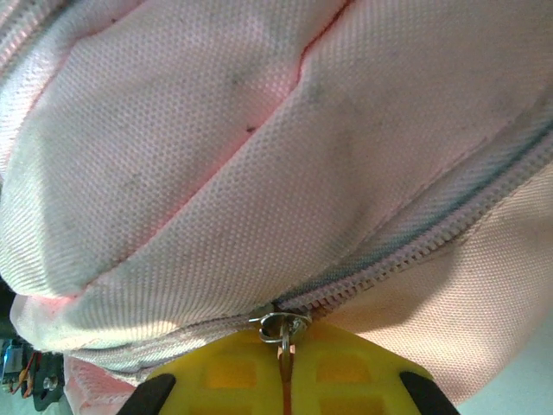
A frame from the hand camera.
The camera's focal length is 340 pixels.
If I want the fingers aimed exactly at the bag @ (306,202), how do I shift them without going forward?
0 cm to the right, then 4 cm up
